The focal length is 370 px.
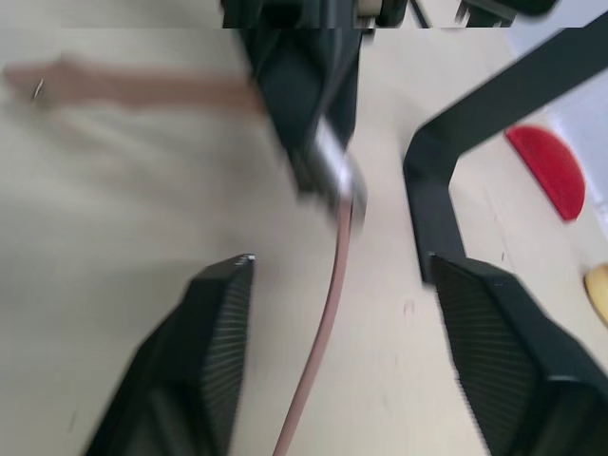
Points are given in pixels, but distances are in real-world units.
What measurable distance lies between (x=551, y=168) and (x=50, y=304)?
531 millimetres

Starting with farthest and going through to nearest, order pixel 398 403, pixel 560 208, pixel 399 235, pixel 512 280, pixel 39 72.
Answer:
1. pixel 560 208
2. pixel 399 235
3. pixel 398 403
4. pixel 39 72
5. pixel 512 280

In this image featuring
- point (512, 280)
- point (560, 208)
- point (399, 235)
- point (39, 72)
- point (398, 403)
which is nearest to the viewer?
point (512, 280)

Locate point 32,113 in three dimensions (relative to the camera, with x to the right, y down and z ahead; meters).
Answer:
(-0.094, -0.039, 0.128)

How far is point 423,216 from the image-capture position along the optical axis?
25.4cm

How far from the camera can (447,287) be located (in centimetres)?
9.5

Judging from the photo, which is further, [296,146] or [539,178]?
[539,178]

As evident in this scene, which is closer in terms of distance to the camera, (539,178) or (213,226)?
(213,226)

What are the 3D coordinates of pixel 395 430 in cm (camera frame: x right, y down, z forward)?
(4.2, 9.1, 16.6)

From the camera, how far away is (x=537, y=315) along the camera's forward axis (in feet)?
0.221

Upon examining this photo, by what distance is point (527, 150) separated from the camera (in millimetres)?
461

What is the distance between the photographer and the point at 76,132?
0.444ft

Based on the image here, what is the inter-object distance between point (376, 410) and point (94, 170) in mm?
151

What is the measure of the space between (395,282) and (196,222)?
120mm

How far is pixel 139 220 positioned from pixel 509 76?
0.728ft

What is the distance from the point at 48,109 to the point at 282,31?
100mm

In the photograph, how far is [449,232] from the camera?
0.266 metres

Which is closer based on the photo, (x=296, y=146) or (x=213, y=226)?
(x=296, y=146)

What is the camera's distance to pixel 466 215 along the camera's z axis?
1.003 feet

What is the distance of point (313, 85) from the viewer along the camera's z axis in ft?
0.263

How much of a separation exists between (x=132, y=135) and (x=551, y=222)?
0.465 m

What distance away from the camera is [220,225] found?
15.4cm

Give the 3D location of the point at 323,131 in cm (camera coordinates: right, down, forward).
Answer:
(0.5, -2.2, 8.7)
